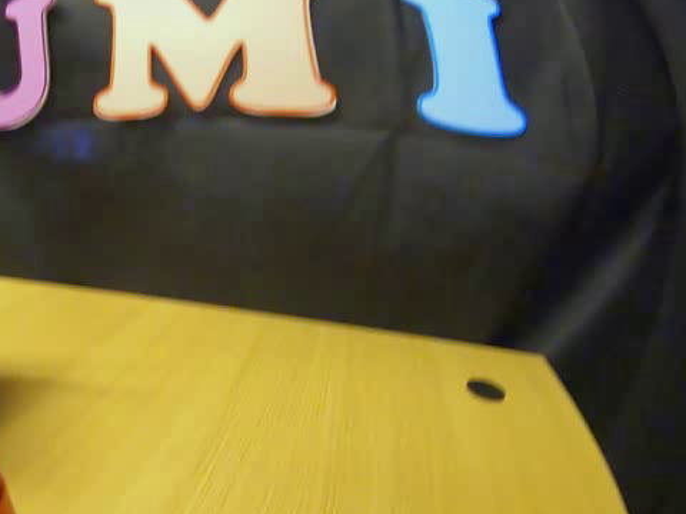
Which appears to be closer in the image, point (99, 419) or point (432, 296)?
point (99, 419)

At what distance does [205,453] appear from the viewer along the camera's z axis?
1.209 feet

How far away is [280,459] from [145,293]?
1.515ft

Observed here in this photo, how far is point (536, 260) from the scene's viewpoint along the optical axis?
2.351ft

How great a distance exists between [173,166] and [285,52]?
0.276m

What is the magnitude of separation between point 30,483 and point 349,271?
0.550 m

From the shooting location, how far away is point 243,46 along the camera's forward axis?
641 millimetres

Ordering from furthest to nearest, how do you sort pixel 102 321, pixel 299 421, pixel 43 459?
pixel 102 321, pixel 299 421, pixel 43 459

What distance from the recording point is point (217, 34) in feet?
2.081

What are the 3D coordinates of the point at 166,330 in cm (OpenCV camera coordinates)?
(-24.9, 11.8, 60.5)

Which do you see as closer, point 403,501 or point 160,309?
point 403,501

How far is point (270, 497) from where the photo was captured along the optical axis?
0.327m

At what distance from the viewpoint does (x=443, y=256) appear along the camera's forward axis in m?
0.713

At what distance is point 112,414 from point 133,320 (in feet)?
0.834

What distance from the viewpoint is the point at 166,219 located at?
690 millimetres

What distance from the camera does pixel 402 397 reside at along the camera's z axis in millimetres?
543

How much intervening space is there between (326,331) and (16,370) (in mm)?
449

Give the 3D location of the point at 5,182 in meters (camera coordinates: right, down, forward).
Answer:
(-0.587, -0.186, 0.658)

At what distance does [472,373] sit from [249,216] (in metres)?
0.425

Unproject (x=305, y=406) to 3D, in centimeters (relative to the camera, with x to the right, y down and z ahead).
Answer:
(-3.5, 18.5, 48.4)

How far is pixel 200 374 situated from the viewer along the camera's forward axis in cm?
50.8

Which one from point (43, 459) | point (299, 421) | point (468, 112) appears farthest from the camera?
point (468, 112)

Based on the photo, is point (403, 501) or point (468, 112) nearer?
point (403, 501)
